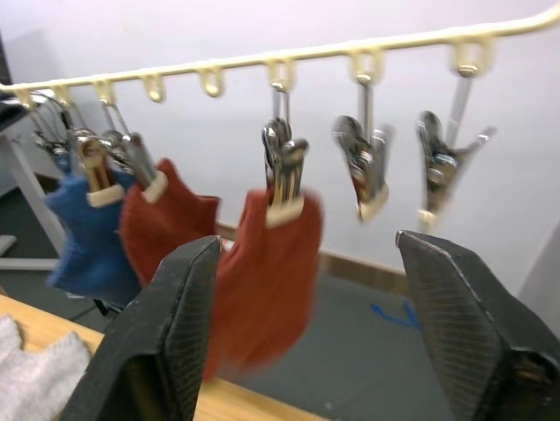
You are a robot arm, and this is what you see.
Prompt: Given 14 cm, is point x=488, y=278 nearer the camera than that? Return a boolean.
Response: true

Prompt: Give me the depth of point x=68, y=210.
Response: 23.4 cm

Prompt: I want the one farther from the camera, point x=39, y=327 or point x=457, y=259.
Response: point x=39, y=327

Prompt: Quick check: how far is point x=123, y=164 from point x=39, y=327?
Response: 24.7 cm

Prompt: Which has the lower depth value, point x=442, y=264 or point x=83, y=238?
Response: point x=442, y=264

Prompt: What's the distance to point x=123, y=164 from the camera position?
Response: 22.1 cm

